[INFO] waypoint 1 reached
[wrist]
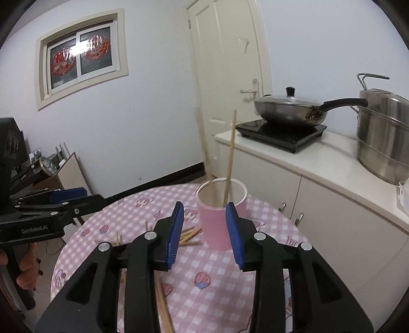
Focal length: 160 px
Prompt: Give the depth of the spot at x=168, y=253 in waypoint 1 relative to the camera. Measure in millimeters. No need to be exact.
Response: 69 millimeters, roughly.

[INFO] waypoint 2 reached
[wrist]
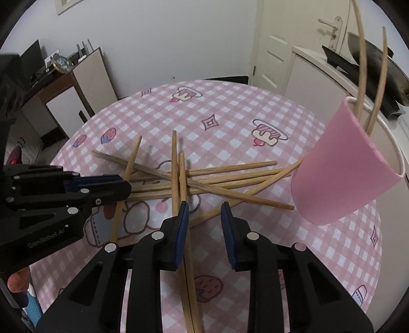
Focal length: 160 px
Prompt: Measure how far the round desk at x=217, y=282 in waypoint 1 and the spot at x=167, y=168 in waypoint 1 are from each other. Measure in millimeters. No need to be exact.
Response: It's about 1624 millimeters.

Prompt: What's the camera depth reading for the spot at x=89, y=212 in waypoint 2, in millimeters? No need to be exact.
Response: It's roughly 82 millimeters from the lens.

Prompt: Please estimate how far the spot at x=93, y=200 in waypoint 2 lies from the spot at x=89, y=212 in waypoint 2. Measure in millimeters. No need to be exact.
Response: 12 millimeters or so.

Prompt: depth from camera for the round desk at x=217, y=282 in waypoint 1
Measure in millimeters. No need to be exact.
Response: Roughly 199 millimeters.

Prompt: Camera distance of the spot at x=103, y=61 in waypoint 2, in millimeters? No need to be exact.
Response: Depth: 920 millimeters.

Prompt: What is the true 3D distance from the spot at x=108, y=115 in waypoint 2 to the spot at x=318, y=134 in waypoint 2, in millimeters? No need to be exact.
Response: About 349 millimeters apart.

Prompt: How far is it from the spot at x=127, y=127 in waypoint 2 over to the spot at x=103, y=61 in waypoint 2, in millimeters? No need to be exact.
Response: Approximately 1331 millimeters.

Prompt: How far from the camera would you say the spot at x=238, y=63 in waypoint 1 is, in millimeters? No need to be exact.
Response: It's 942 millimeters away.

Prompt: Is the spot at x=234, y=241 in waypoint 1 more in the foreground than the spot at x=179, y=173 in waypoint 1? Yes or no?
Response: Yes.

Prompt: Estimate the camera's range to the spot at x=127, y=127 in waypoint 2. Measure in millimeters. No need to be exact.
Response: Estimated at 211 millimeters.

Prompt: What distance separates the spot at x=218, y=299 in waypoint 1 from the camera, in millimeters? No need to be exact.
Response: Maybe 171 millimeters.

